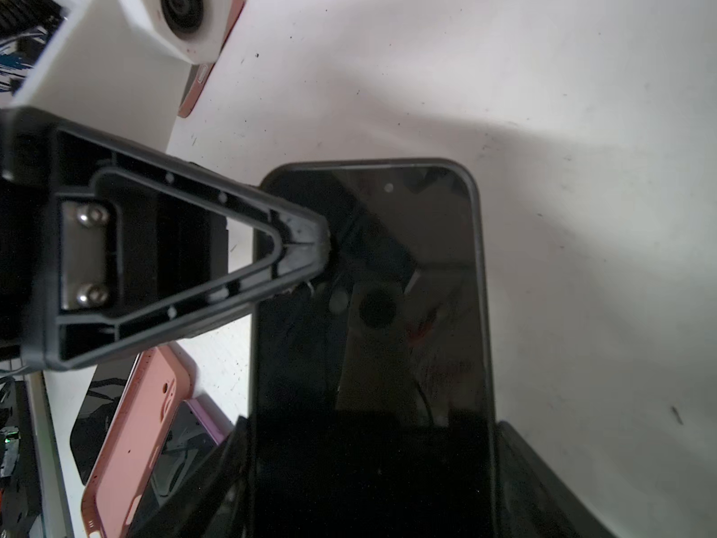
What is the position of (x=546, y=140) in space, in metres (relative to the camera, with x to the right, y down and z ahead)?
(0.092, -0.058, 0.141)

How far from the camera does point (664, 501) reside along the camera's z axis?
98 millimetres

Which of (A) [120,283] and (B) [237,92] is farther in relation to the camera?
(B) [237,92]

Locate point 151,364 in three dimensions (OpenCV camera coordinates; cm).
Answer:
(-18.2, 7.9, 27.8)

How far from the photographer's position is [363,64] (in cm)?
22.1

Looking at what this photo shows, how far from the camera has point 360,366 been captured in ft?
0.294

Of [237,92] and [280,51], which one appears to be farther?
[237,92]

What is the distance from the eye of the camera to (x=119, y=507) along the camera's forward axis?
25.8cm

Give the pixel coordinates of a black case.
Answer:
(373,303)

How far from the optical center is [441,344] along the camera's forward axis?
8.8cm

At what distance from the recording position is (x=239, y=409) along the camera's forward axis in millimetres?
213

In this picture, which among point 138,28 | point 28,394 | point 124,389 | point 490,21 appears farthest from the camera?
point 28,394

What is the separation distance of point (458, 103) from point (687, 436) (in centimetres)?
17.0

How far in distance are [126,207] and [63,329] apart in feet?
0.116

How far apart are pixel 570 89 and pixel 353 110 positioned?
0.437 ft

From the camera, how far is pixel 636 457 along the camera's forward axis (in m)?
0.103

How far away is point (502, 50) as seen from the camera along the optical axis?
16.3 centimetres

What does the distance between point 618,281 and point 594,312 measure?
15mm
